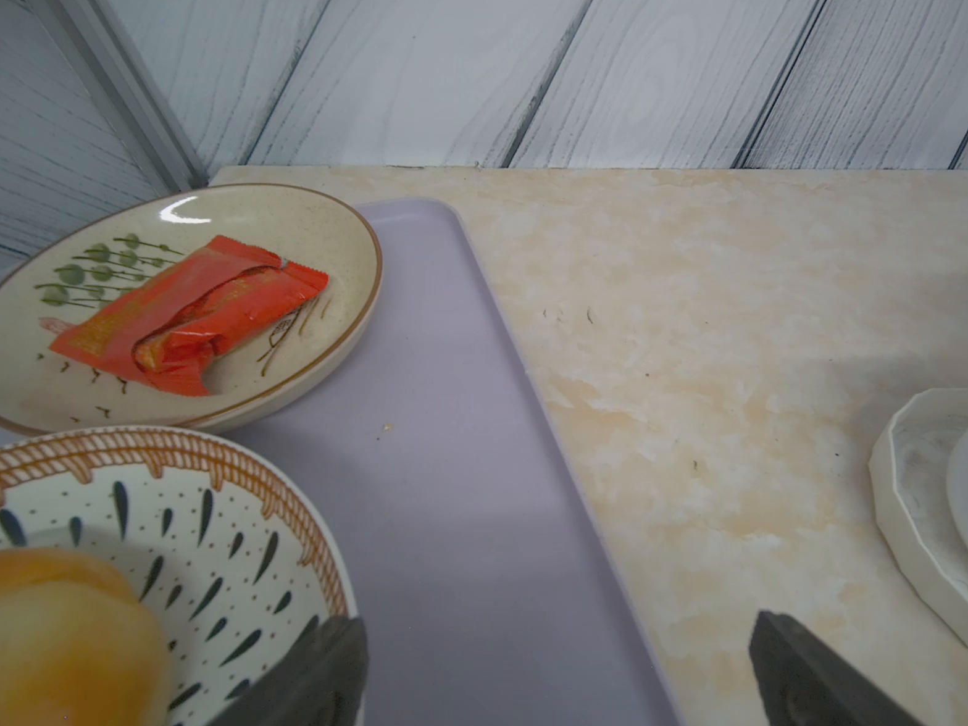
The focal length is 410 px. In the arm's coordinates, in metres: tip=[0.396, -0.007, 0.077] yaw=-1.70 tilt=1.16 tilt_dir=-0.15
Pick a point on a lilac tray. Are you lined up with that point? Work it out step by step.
Lilac tray: at (419, 450)
Where the gripper would land if it went straight down: (537, 671)
Gap right in the picture ≈ -0.056 m
Gap up in the picture ≈ 0.081 m
Picture right, in the arm's axes = (cos(yaw), sin(yaw)) = (cos(-1.70), sin(-1.70)) = (-0.129, -0.992)
Picture up, in the arm's axes = (-sin(yaw), cos(yaw)) = (0.992, -0.129)
Move = gap right · picture right + gap up · picture up = -0.056 · (-0.129, -0.992) + 0.081 · (0.992, -0.129) = (0.088, 0.045) m
Goal = tip + move = (0.396, -0.007) + (0.088, 0.045) = (0.484, 0.038) m
Length of the move = √(0.088² + 0.045²) = 0.099 m
Lined up (within 0.02 m)? 0.099 ≥ 0.02, so no
